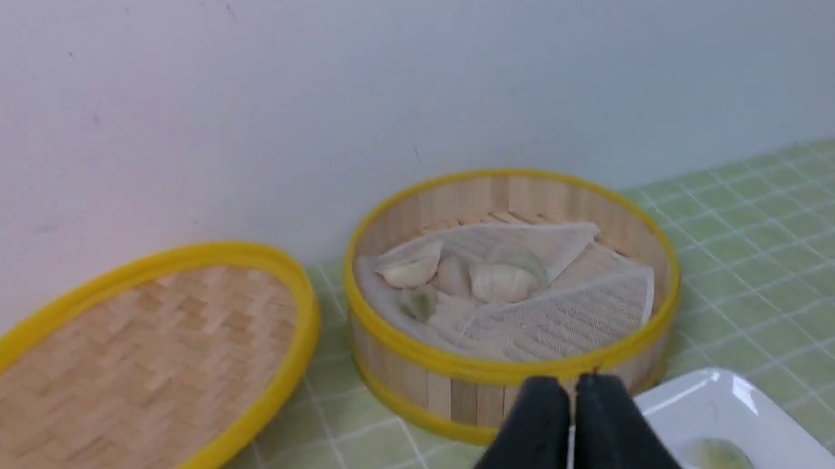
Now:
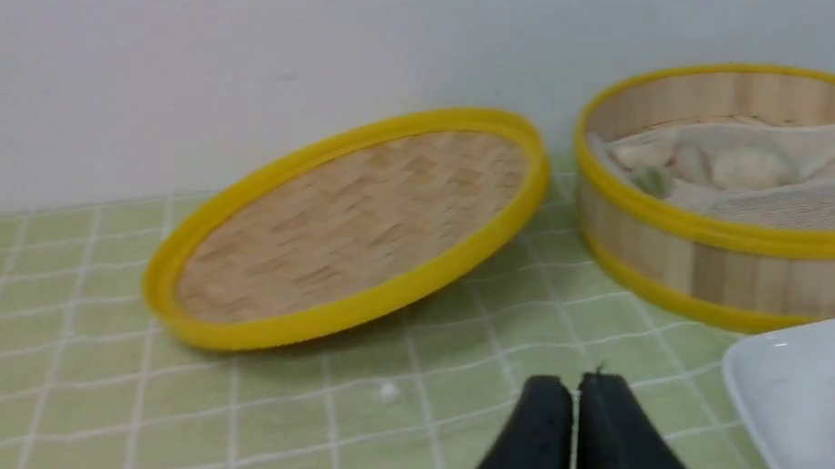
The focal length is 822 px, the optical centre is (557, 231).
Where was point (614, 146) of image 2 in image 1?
[385, 263]
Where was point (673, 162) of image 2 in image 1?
[437, 276]
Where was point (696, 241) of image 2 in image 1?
[452, 377]
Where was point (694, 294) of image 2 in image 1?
[454, 419]
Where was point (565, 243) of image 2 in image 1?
[339, 366]
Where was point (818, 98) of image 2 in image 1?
[563, 196]
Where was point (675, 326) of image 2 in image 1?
[441, 447]
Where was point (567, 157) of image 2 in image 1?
[339, 266]
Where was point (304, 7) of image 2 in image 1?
[52, 167]
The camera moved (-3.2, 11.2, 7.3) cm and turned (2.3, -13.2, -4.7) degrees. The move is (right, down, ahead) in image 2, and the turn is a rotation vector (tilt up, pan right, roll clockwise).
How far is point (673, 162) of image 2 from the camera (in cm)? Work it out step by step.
Match in image 1: (437, 276)
Lens distortion: small
Without the rotation = (437, 276) rotated by (-2.3, 13.2, 4.7) degrees = (623, 307)
Parallax in y = 307 − 162 = 145 px
Pixels from centre = 307 − 231 = 76 px
Depth = (focal length × move down − pixels from centre × move ahead) / parallax = (822 × 11.2 − 76 × 7.3) / 145 = (9206.4 − 554.8) / 145 = 8651.6 / 145 = 59.7 cm
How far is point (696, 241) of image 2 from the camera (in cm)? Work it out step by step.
Match in image 1: (452, 377)
Lens distortion: small
Without the rotation = (452, 377) rotated by (-2.3, 13.2, 4.7) degrees = (629, 409)
Parallax in y = 409 − 241 = 168 px
Pixels from centre = 409 − 231 = 178 px
Depth = (focal length × move down − pixels from centre × move ahead) / parallax = (822 × 11.2 − 178 × 7.3) / 168 = (9206.4 − 1299.4) / 168 = 7907 / 168 = 47.1 cm
